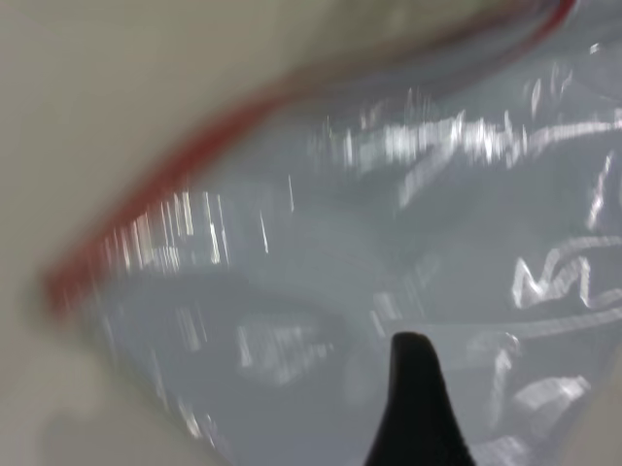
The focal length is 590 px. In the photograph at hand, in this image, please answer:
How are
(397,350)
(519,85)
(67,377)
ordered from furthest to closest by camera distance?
(519,85)
(67,377)
(397,350)

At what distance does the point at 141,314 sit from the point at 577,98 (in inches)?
10.61

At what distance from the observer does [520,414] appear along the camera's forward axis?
0.323 metres

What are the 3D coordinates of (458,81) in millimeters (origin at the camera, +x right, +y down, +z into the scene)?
(77, -88, 330)

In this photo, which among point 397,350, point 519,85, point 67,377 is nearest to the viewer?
point 397,350

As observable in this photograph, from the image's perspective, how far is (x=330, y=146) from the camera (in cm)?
30.5

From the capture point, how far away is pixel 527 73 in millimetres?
343

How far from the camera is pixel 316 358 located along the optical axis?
0.293 m

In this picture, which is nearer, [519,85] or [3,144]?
[3,144]

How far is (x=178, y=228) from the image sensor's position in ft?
0.917

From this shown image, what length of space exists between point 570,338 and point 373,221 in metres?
0.132

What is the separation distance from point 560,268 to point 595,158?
0.069 metres

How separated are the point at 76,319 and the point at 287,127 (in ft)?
0.439

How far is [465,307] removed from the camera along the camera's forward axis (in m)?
0.319

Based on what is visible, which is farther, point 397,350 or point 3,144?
point 3,144

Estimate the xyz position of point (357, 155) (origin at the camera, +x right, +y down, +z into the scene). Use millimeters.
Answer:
(20, -44, 309)

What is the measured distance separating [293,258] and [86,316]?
0.098 meters

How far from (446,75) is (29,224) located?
0.732 ft

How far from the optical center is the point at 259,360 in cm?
28.5

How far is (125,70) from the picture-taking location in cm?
27.9

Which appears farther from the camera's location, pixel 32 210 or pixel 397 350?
pixel 32 210

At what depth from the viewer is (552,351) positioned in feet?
1.087

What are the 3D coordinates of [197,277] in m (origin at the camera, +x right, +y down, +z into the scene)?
(-0.056, 0.017, 0.280)
